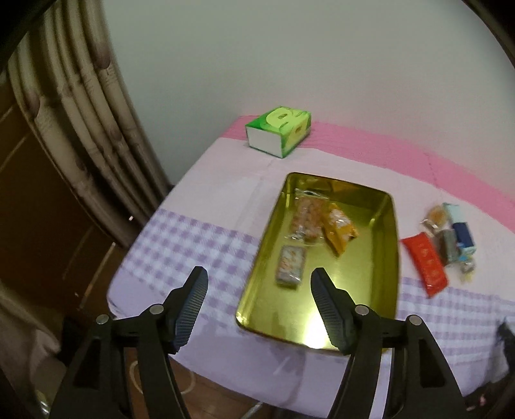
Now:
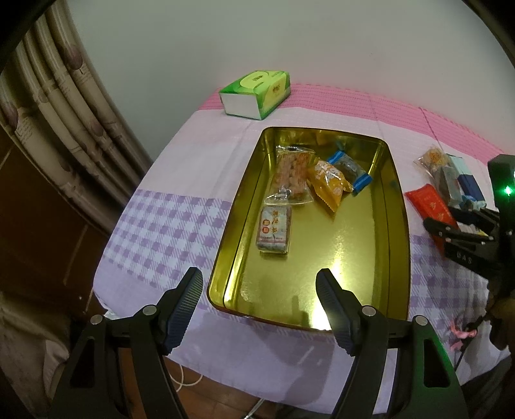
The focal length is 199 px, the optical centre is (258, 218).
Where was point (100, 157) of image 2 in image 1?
[115, 162]
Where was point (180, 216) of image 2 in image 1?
[204, 242]
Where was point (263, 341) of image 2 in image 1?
[273, 357]
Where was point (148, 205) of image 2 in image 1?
[172, 227]
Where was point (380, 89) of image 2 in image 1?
[391, 134]
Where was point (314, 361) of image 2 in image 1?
[314, 375]
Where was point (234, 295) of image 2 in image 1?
[252, 316]
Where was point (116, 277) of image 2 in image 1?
[136, 290]
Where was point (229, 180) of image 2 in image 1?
[252, 215]
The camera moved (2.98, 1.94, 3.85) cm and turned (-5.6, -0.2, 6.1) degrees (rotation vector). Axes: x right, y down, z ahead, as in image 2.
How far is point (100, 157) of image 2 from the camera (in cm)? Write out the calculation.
Same point in image 1: (115, 162)
Lens distortion: too large to triangulate
Depth by eye ≈ 60.8 cm
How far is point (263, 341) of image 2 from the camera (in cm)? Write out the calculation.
Same point in image 1: (273, 357)
Lens distortion: too large to triangulate
Depth by eye ≈ 16.9 cm
